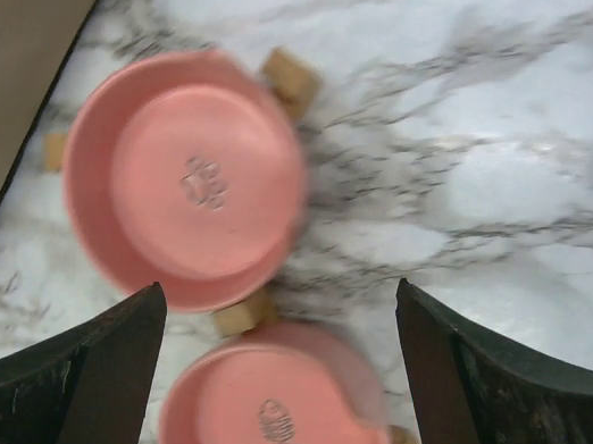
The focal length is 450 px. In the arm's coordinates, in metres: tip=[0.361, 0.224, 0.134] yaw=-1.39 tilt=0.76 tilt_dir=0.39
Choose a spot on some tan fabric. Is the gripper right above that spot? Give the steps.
Tan fabric: pixel (6, 17)
Spot straight below the gripper: (326, 243)
Offset right in the image ≈ -0.150 m
Offset up in the image ≈ 0.119 m
Image right, in the arm's axes = (cos(yaw), sin(yaw)) = (cos(-1.39), sin(-1.39)) = (0.180, -0.984)
Image up, in the arm's axes = (-sin(yaw), cos(yaw)) = (0.984, 0.180)
Move = offset right · image right + offset up · image up = -0.150 · (0.180, -0.984) + 0.119 · (0.984, 0.180) = (0.090, 0.169) m
Goal = tip + move = (0.361, 0.224) + (0.090, 0.169) = (0.451, 0.393) m
Distance to move = √(0.090² + 0.169²) = 0.191 m
Lined up (within 0.02 m)? 0.191 ≥ 0.02, so no
